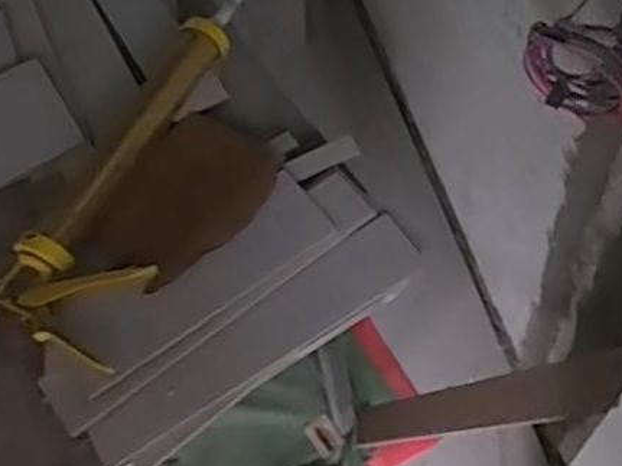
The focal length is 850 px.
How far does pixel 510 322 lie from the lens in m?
1.589

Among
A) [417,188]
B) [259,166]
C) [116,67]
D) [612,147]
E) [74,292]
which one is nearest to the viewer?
[612,147]

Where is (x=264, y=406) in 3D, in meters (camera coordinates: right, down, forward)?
(-0.085, 0.329, 1.653)

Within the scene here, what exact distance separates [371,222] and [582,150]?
0.834ft

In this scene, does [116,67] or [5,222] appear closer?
[5,222]

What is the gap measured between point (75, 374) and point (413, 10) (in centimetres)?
117.0

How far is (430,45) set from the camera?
1686 millimetres

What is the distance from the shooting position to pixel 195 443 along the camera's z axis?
1611mm

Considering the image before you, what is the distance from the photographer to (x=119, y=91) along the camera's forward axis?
45.15 inches

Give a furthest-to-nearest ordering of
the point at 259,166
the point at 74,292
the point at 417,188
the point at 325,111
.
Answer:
the point at 325,111
the point at 417,188
the point at 259,166
the point at 74,292

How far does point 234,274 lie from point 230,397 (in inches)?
5.13

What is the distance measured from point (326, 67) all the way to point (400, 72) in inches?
10.15

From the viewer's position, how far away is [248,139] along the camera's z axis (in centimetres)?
108.3

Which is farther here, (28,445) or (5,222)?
(5,222)

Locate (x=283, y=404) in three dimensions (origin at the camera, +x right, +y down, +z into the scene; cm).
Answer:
(-5.0, 33.0, 166.4)

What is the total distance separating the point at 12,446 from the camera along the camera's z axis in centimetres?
91.4

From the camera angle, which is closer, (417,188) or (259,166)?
(259,166)

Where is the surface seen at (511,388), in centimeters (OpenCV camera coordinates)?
(27.4, 21.2, 114.3)

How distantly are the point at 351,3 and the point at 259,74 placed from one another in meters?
1.084

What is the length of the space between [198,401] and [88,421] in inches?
4.34

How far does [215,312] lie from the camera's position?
0.925 metres

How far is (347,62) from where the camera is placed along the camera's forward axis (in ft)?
6.881

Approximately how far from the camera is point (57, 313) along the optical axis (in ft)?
3.032
